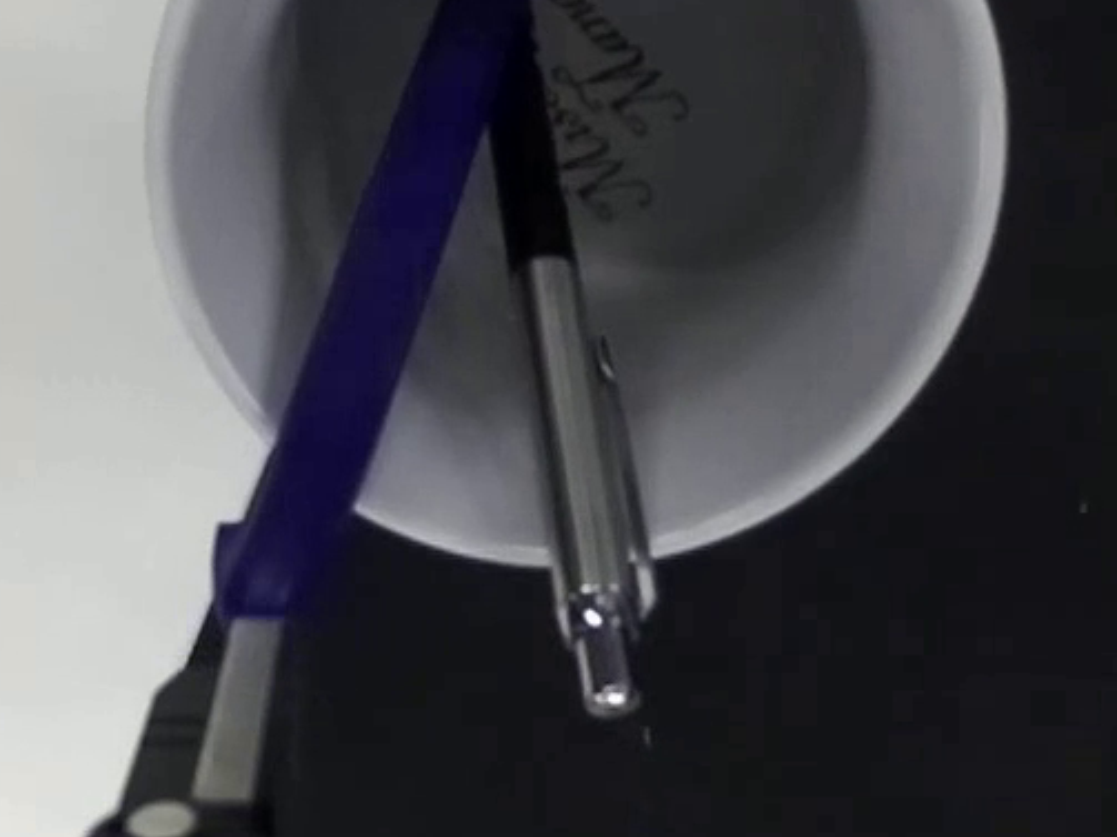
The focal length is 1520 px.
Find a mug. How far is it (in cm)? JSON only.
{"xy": [767, 43], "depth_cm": 23.7}
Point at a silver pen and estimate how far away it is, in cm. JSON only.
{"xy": [578, 402], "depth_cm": 17.3}
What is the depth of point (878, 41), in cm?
17.6
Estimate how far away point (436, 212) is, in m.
0.180
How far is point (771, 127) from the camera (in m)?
0.240
